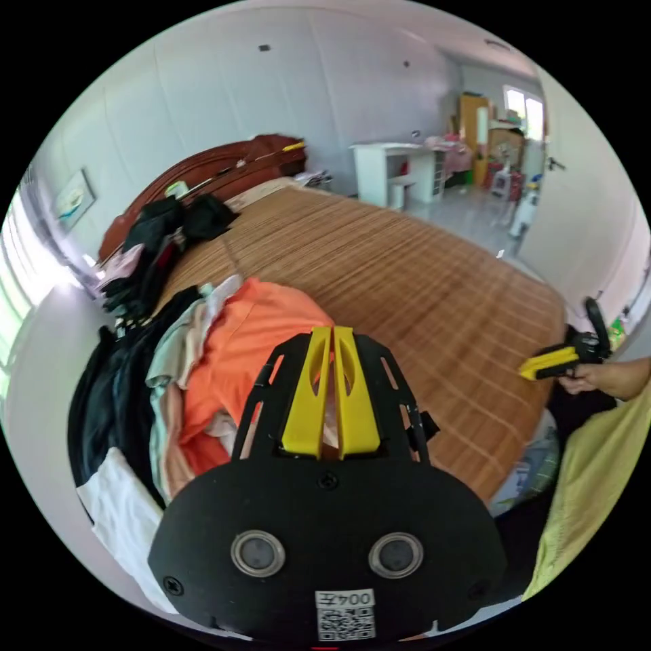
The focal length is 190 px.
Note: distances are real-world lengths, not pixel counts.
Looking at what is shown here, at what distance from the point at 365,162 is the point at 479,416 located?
2.585 m

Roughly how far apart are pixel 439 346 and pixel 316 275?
1.654 ft

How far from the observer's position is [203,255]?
1117mm

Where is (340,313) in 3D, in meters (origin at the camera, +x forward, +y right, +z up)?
(0.588, 0.037, 0.055)

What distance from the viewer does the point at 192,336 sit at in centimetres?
50.4

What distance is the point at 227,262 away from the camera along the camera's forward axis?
958 mm

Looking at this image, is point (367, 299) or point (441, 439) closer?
point (441, 439)

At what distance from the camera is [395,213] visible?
35.98 inches

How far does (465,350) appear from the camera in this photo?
436 mm

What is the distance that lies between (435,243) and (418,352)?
571 millimetres

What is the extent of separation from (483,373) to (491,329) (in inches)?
6.25

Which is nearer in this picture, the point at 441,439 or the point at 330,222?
the point at 441,439

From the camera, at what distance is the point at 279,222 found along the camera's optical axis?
1124 mm

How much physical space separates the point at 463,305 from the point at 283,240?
906 millimetres

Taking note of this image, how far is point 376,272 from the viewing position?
2.205 ft

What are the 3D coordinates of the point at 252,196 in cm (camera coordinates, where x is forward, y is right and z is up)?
(167.7, -81.8, 146.4)

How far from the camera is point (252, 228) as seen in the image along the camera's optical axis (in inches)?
46.69

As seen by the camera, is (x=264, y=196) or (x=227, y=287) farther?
(x=264, y=196)

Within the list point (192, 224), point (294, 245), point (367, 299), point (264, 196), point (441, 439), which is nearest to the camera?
point (441, 439)

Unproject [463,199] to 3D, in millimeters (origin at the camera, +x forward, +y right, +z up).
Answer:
(2400, 2422, 2362)

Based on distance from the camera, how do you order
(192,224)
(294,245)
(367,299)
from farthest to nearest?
(192,224) > (294,245) > (367,299)

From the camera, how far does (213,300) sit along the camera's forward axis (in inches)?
25.84

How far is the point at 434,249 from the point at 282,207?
1.208 metres
